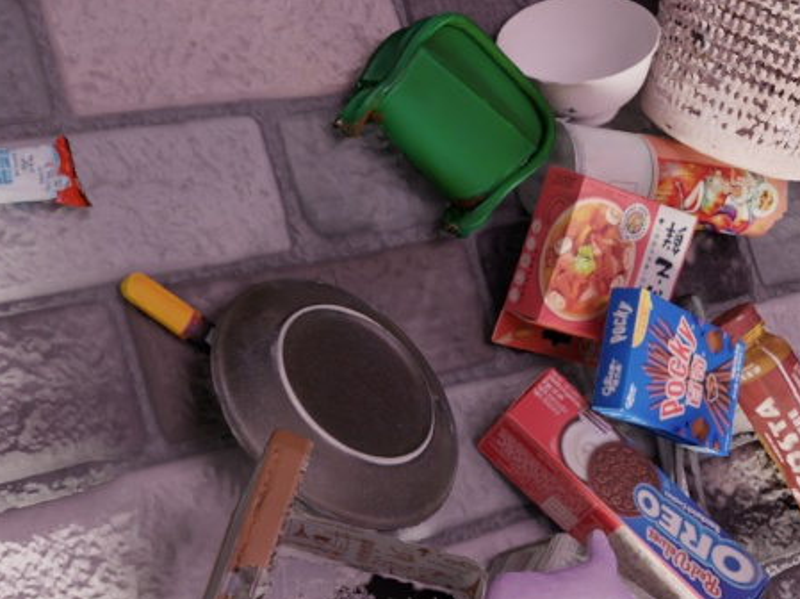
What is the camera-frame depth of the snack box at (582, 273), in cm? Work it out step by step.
Edges: (624, 190), (566, 361)
Actual size parallel to the image plane ≈ 12.5 cm
Size in pixels = sqrt((624 - 566)^2 + (361 - 190)^2) = 181 px
Focal length ≈ 1630 px
Distance = focal length * actual size / size in pixels = 1630 * 12.5 / 181 = 112.6 cm
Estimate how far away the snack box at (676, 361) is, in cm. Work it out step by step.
Edges: (612, 289), (725, 456)
Actual size parallel to the image plane ≈ 13.9 cm
Size in pixels = sqrt((725 - 612)^2 + (456 - 289)^2) = 202 px
Distance = focal length * actual size / size in pixels = 1630 * 13.9 / 202 = 112.2 cm
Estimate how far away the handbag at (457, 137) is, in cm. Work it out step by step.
Edges: (379, 43), (523, 182)
Actual size parallel to the image plane ≈ 13.6 cm
Size in pixels = sqrt((523 - 379)^2 + (182 - 43)^2) = 200 px
Distance = focal length * actual size / size in pixels = 1630 * 13.6 / 200 = 110.8 cm
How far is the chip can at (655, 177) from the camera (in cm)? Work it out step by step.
Edges: (555, 128), (785, 213)
Actual size parallel to the image plane ≈ 18.2 cm
Size in pixels = sqrt((785 - 555)^2 + (213 - 128)^2) = 245 px
Distance = focal length * actual size / size in pixels = 1630 * 18.2 / 245 = 121.1 cm
